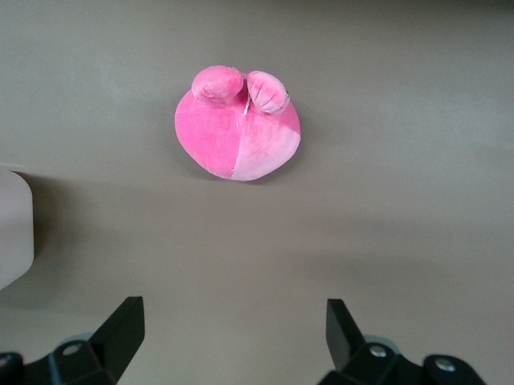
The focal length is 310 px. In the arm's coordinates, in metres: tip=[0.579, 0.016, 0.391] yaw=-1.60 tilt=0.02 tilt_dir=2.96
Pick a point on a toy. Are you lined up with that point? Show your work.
Toy: at (237, 133)
Where the gripper would land: (251, 197)
Gap right in the image ≈ -0.013 m
Gap up in the image ≈ 0.104 m
Image right, in the arm's axes = (cos(yaw), sin(yaw)) = (cos(-1.60), sin(-1.60)) = (-0.029, -1.000)
Image up, in the arm's axes = (-sin(yaw), cos(yaw)) = (1.000, -0.029)
Move = gap right × image right + gap up × image up = -0.013 × (-0.029, -1.000) + 0.104 × (1.000, -0.029) = (0.104, 0.010) m
Target = tip + move = (0.579, 0.016) + (0.104, 0.010) = (0.683, 0.026) m
Length of the move = √(0.104² + 0.010²) = 0.104 m
Lined up (within 0.02 m)? 0.104 ≥ 0.02, so no
